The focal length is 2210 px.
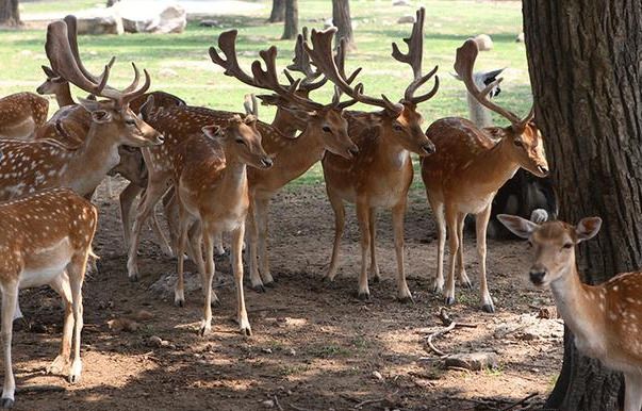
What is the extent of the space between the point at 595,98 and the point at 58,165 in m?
6.12

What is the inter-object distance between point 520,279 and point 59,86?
18.7ft

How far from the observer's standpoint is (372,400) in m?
12.2

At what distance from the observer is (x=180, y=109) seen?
18129 mm

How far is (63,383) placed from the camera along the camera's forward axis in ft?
41.6

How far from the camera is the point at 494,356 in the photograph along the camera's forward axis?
13.6m

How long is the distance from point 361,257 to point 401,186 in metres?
1.04

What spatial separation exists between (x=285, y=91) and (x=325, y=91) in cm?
1865

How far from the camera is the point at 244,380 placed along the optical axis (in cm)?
1298

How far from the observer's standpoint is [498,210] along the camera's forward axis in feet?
65.0

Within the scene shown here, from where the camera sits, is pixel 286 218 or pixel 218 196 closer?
pixel 218 196

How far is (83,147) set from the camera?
15761 millimetres

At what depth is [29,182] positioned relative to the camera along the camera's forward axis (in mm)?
15537

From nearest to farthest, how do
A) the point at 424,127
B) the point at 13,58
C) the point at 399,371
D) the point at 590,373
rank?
the point at 590,373 < the point at 399,371 < the point at 424,127 < the point at 13,58

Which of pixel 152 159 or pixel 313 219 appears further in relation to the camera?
pixel 313 219

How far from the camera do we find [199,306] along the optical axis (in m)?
16.0

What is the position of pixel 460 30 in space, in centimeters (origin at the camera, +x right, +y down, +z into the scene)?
(353, -444, 5607)

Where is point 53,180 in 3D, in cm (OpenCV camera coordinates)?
(-189, -18, 1569)

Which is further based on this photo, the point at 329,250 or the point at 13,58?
the point at 13,58

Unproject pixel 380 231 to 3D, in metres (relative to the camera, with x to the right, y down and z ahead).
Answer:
(0.54, 0.24, 20.11)

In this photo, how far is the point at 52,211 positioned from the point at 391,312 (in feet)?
12.8

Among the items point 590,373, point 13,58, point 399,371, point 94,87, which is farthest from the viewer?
point 13,58

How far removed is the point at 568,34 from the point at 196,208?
535 centimetres
